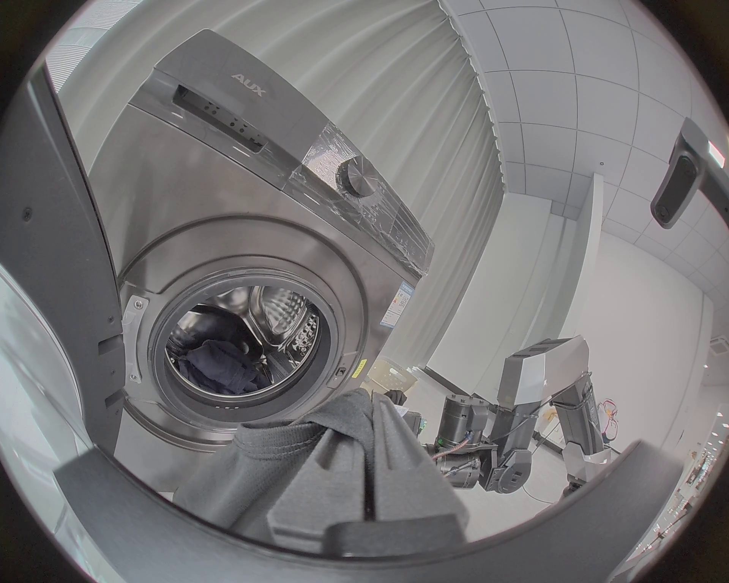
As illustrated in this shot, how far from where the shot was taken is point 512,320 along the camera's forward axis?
2.035m

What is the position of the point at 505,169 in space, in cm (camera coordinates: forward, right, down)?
(203.6, 189.3, -163.4)

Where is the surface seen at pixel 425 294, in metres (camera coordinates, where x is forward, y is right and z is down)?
(1.672, 0.527, 0.032)

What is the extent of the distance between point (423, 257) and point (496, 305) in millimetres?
2287

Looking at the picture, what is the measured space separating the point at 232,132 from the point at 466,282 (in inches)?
99.67

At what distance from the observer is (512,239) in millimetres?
2194

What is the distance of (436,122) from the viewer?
3.244 ft

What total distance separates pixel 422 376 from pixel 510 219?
2.460 metres

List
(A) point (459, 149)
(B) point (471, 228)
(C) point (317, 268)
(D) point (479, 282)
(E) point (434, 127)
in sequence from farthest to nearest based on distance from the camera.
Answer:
(D) point (479, 282)
(B) point (471, 228)
(A) point (459, 149)
(E) point (434, 127)
(C) point (317, 268)

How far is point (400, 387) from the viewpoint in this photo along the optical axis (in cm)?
102.3

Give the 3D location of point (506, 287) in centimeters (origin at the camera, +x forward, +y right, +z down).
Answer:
(213.4, 176.2, -4.4)

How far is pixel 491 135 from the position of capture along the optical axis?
157.8 cm

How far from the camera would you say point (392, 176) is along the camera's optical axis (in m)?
0.943

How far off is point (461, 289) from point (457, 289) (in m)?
0.127

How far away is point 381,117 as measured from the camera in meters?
0.757

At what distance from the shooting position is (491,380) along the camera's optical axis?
6.574 feet

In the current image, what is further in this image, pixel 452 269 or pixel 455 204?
pixel 452 269

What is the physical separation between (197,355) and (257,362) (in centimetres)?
22.5

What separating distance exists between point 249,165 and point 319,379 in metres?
0.384

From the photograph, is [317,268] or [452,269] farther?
[452,269]

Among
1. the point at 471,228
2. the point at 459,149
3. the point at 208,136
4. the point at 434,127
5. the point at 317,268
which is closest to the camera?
the point at 208,136

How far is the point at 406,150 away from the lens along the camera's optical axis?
36.58 inches

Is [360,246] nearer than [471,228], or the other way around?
[360,246]
